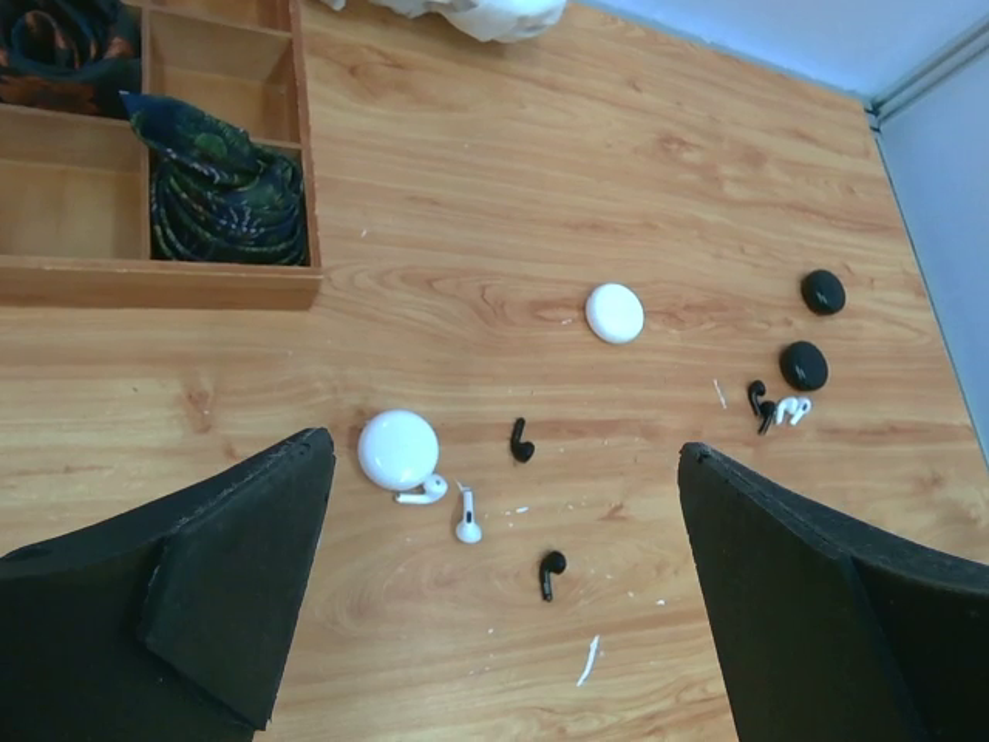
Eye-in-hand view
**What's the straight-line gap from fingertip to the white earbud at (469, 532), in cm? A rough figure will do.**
approx 24 cm

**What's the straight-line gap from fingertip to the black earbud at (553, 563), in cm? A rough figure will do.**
approx 27 cm

